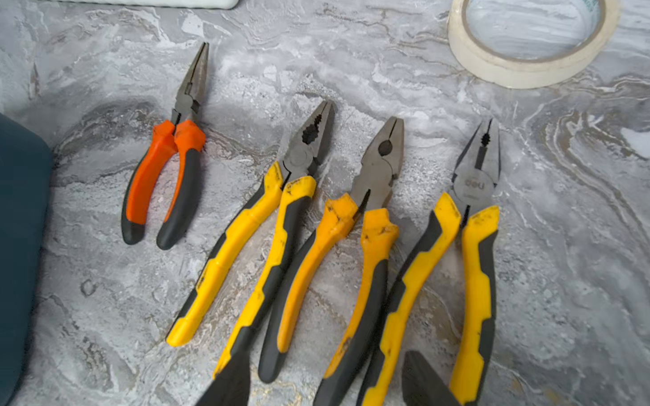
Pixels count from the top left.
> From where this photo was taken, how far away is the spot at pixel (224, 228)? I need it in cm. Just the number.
21.5
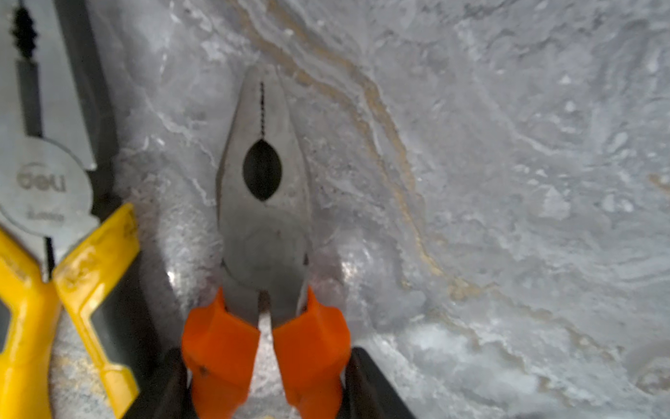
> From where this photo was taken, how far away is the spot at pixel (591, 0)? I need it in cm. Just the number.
8.9
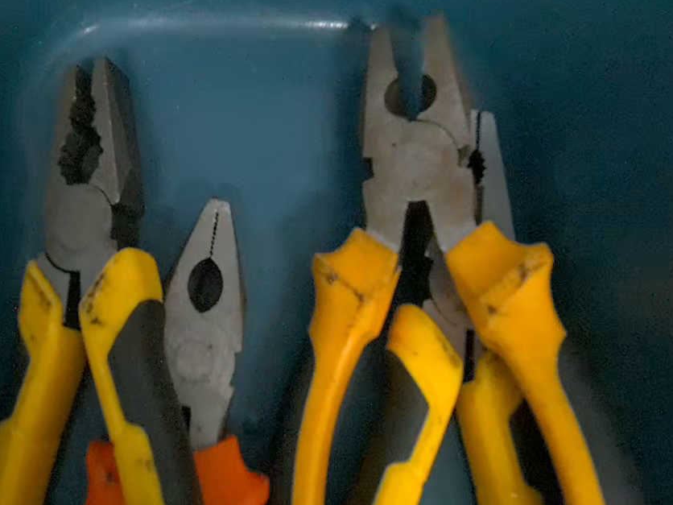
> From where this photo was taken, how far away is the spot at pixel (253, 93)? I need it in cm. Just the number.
15.5
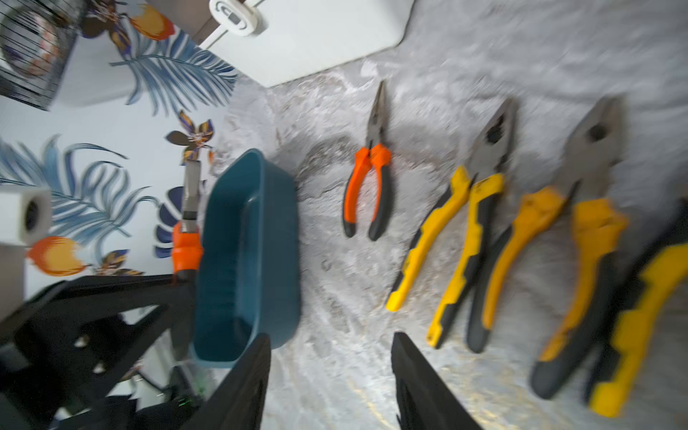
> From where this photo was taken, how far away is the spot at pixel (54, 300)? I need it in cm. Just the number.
15.4
